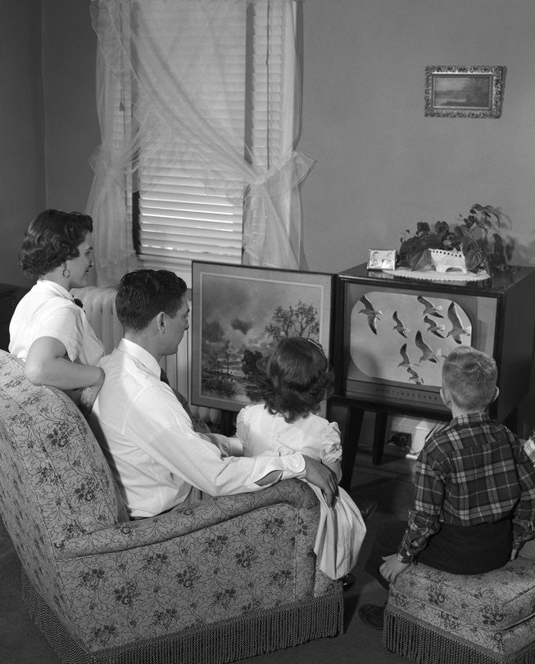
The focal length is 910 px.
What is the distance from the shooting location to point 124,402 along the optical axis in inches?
105

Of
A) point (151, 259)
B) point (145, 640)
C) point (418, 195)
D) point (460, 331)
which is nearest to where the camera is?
point (145, 640)

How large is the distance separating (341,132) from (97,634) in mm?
2895

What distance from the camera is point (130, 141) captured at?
16.9 ft

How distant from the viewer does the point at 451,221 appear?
4437 millimetres

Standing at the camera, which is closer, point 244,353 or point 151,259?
point 244,353

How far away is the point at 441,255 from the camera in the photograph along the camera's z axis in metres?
4.03

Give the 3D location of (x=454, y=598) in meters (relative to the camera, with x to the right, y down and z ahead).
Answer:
(0.56, 0.80, 2.70)

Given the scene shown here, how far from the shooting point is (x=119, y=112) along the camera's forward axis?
17.0 ft

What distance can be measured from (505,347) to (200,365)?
1.44m

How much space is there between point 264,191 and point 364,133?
2.04ft

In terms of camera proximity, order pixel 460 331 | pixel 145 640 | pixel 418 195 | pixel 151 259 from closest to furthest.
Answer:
pixel 145 640 < pixel 460 331 < pixel 418 195 < pixel 151 259

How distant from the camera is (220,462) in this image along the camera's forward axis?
2598 mm

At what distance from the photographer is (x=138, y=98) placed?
5106 mm

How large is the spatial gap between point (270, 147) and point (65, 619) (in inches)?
113

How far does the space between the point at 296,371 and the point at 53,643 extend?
1166 mm

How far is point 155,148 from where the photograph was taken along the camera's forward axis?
509 centimetres

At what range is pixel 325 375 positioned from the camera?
2.98 metres

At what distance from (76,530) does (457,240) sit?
2273 mm

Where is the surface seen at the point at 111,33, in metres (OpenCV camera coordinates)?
(-0.86, -1.64, 5.08)

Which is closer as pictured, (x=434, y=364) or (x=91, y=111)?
(x=434, y=364)

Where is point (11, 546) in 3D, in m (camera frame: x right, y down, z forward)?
(-1.03, 0.87, 3.67)

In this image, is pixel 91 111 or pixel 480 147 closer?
pixel 480 147
